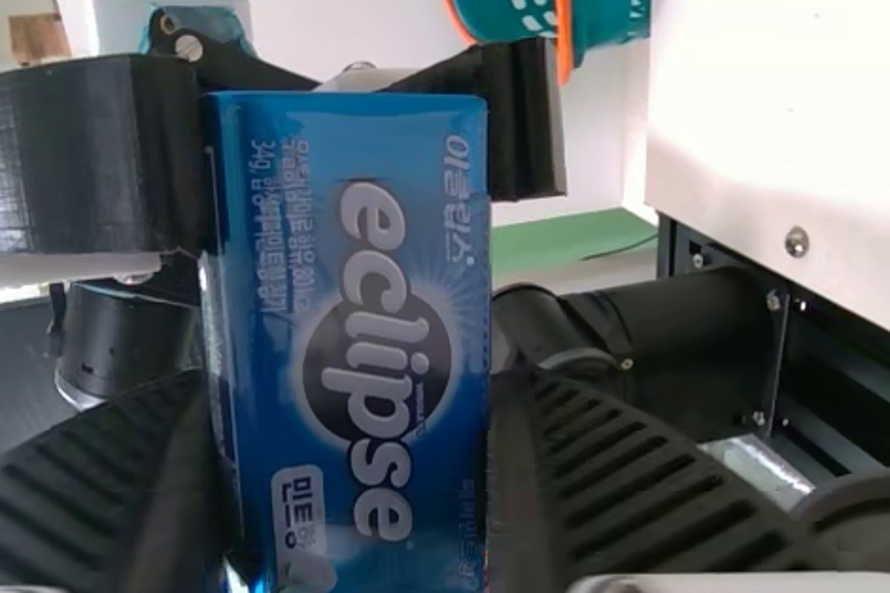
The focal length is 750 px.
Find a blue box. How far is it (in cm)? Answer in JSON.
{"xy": [348, 263], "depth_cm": 9.2}
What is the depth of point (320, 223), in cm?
9.0
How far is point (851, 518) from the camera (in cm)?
20.2
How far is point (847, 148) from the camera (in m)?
0.319
